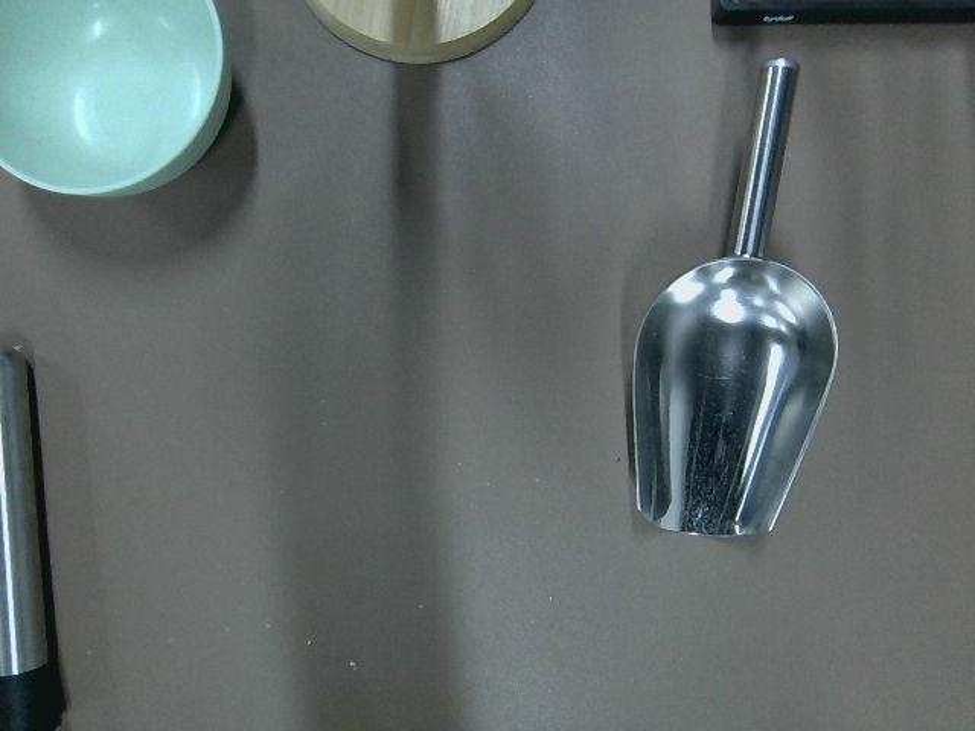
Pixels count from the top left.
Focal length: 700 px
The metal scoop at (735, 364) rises 54 millimetres from the table.
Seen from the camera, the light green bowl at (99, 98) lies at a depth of 387 millimetres.
